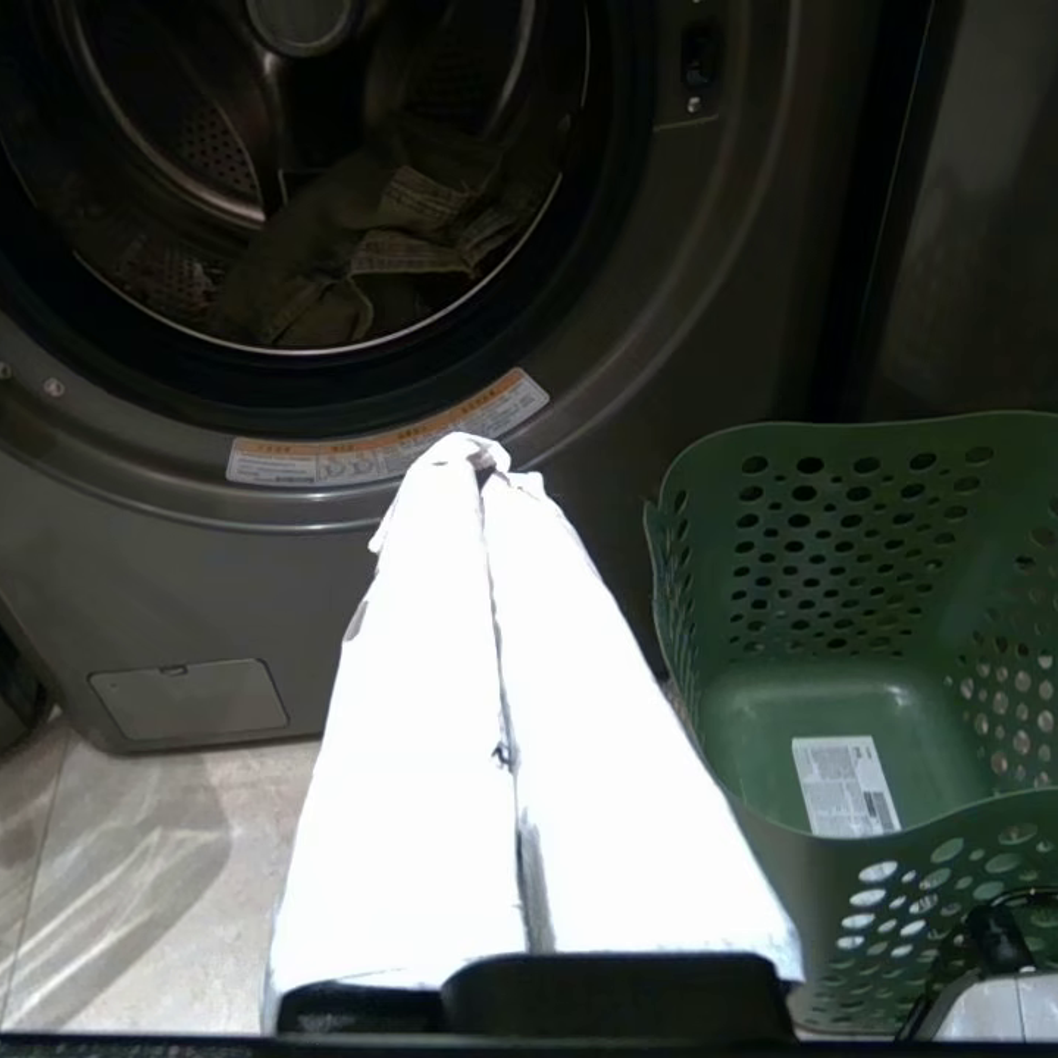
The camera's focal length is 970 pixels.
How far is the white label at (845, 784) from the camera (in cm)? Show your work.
Real size ≈ 7.1 cm
Opposite edges: (802, 795), (883, 776)
Apparent size = √((883 - 802)² + (795 - 776)²) = 83 px
Depth = focal length · real size / apparent size = 970 · 7.1 / 83 = 83.0 cm
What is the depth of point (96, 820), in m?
0.897
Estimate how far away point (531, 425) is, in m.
0.691
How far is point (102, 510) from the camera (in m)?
0.694
